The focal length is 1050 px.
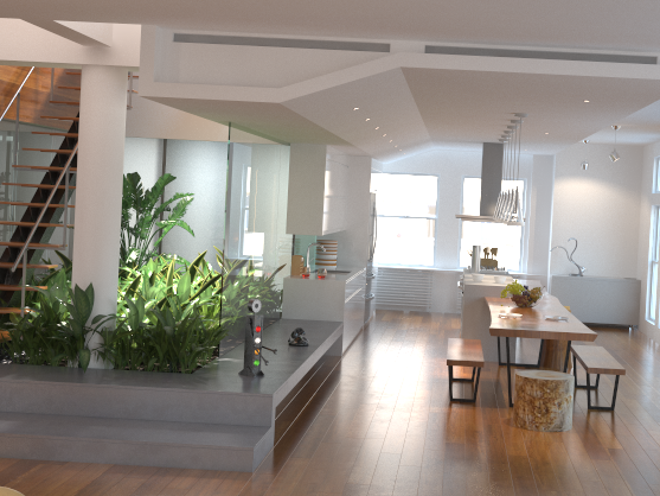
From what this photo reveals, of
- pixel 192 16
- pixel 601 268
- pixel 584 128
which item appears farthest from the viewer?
pixel 601 268

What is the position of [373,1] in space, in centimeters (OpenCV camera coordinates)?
(22, -125, 532)

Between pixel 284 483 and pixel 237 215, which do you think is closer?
pixel 284 483

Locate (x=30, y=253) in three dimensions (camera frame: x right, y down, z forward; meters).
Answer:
(-2.53, 0.04, 9.21)

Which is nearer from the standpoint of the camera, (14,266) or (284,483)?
(284,483)

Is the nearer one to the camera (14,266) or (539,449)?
(539,449)

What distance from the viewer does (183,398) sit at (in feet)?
23.6

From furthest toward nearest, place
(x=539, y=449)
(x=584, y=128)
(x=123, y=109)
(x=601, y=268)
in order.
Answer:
(x=601, y=268) → (x=584, y=128) → (x=123, y=109) → (x=539, y=449)

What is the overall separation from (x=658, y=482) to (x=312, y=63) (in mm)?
3443

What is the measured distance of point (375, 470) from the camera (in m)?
6.67

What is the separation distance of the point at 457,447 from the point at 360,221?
676 cm

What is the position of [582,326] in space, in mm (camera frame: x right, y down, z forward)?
(2167, 680, 8895)

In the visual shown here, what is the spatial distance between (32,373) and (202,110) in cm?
218

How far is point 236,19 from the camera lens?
6.17 m

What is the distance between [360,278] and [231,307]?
438 centimetres

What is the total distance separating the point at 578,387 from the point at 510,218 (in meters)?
1.98

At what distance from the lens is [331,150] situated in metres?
11.7

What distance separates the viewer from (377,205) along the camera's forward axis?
15.2 meters

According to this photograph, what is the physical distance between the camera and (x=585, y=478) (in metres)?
6.61

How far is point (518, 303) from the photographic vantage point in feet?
34.0

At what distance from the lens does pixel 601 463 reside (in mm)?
7017

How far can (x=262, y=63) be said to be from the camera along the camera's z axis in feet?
21.8

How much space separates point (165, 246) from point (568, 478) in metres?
6.79
